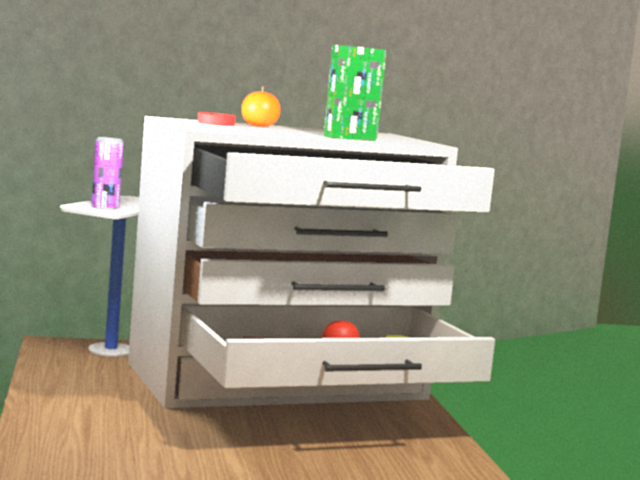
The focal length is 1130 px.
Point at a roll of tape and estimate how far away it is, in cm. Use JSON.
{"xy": [216, 119], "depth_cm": 208.7}
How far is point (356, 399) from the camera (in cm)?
211.2
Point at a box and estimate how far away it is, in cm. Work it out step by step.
Position in the image: (354, 93)
Opposite edges: (350, 139), (359, 47)
Size in the image = √((359 − 350)² + (139 − 47)²) = 92 px
Real size ≈ 16.4 cm
Depth = focal length × real size / size in the image = 1130 × 16.4 / 92 = 201.4 cm
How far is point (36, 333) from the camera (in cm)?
464.9
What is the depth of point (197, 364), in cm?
196.6
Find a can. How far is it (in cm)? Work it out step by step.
Position in the image: (107, 173)
Opposite edges: (105, 209), (109, 138)
Size in the image = √((109 − 105)² + (209 − 138)²) = 71 px
Real size ≈ 13.5 cm
Depth = focal length × real size / size in the image = 1130 × 13.5 / 71 = 214.9 cm
